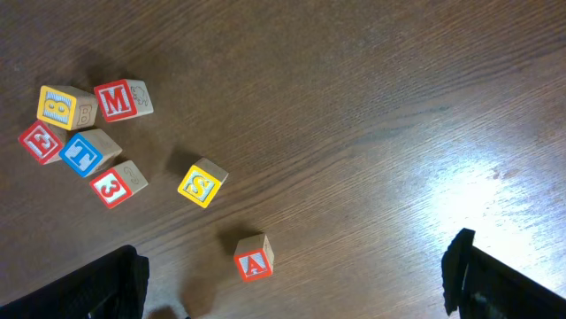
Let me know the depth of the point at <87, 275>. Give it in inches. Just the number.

2.7

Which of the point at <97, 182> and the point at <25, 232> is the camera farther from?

point at <25, 232>

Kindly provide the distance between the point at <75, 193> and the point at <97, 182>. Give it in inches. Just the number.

2.4

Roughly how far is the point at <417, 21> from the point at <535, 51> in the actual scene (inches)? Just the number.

4.3

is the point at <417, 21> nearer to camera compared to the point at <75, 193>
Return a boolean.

True

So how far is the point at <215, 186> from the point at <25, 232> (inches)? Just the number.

9.1

